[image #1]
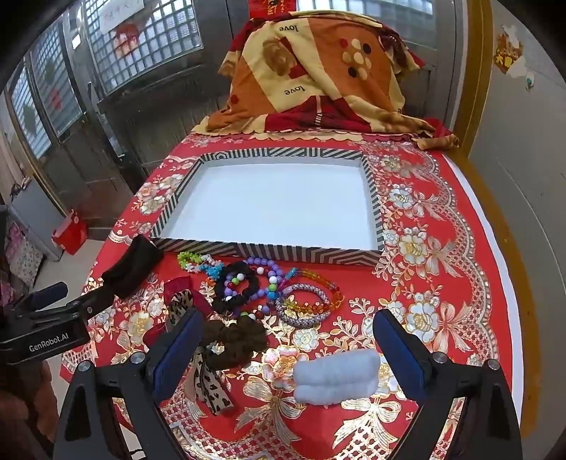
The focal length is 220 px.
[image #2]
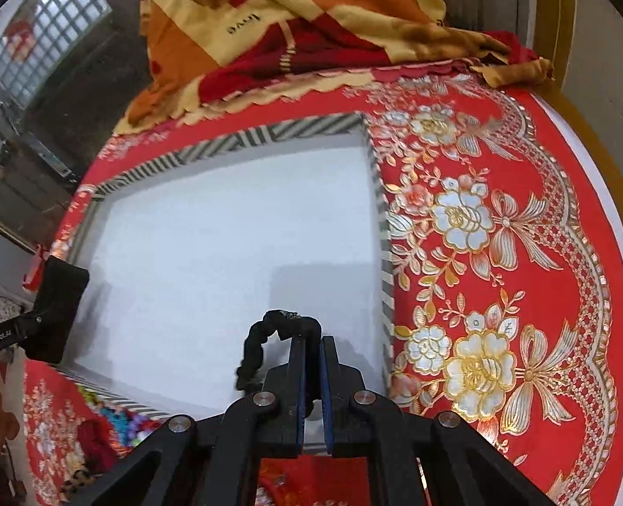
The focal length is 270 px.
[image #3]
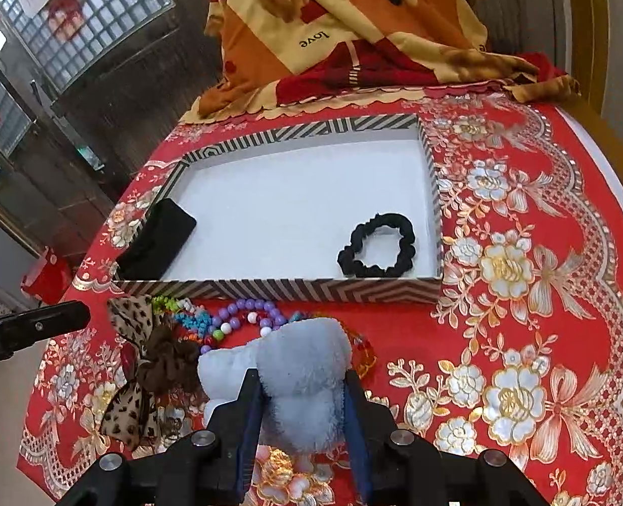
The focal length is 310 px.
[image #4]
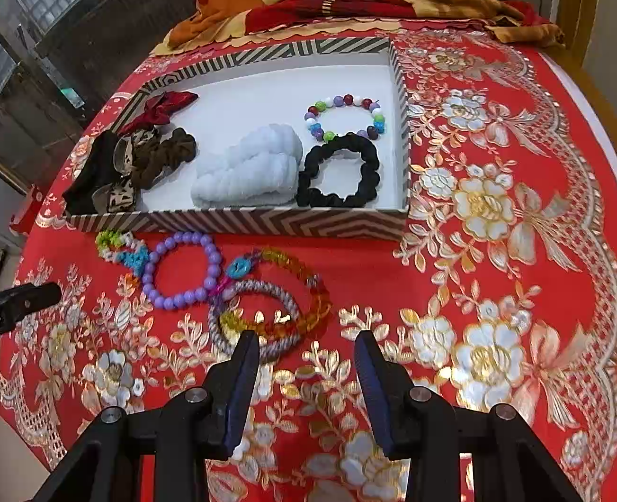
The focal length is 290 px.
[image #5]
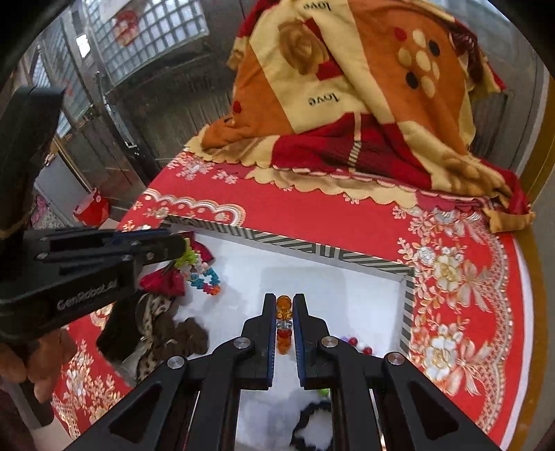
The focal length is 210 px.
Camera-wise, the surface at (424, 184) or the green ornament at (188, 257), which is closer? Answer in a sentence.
The closer one is the green ornament at (188, 257).
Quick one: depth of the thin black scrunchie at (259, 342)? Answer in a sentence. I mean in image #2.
The depth is 5.5 inches.
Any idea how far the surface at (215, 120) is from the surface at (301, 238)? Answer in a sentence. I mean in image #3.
The distance is about 16.4 inches.
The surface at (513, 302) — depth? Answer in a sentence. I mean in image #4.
It's about 5.8 inches away.
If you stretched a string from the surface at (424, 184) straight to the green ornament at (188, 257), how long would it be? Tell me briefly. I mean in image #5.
roughly 13.6 inches
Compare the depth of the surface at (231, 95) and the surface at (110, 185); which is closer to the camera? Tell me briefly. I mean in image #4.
Looks like the surface at (110, 185).
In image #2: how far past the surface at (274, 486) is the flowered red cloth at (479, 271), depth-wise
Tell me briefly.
1.5 inches behind.
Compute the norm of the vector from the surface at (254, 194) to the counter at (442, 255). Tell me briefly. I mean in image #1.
Looks like 12.6 inches.
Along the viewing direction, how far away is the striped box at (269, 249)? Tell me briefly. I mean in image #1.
About 10.3 inches.
